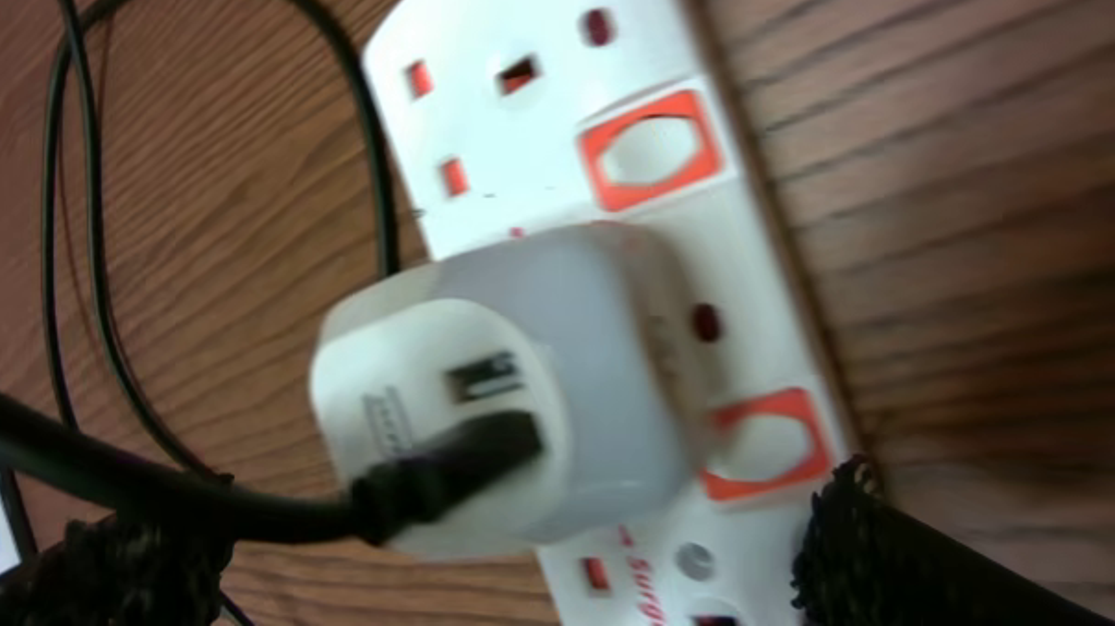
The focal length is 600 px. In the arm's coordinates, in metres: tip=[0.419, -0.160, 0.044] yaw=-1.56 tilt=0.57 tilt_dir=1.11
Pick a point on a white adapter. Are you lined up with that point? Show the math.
White adapter: pixel (527, 324)
Going straight down, the gripper lands at: (522, 511)
Gap right in the picture ≈ 0.004 m
Gap up in the picture ≈ 0.033 m
Picture right, in the arm's axes = (cos(yaw), sin(yaw)) = (cos(-1.56), sin(-1.56)) = (0.011, -1.000)
Picture up, in the arm's axes = (-sin(yaw), cos(yaw)) = (1.000, 0.011)
Move = gap right * picture right + gap up * picture up = 0.004 * (0.011, -1.000) + 0.033 * (1.000, 0.011) = (0.033, -0.004) m
Goal = tip + move = (0.419, -0.160) + (0.033, -0.004) = (0.452, -0.164) m
Distance to move = sqrt(0.033^2 + (-0.004)^2) = 0.033 m
Lined up (within 0.02 m)? 0.033 >= 0.02, so no
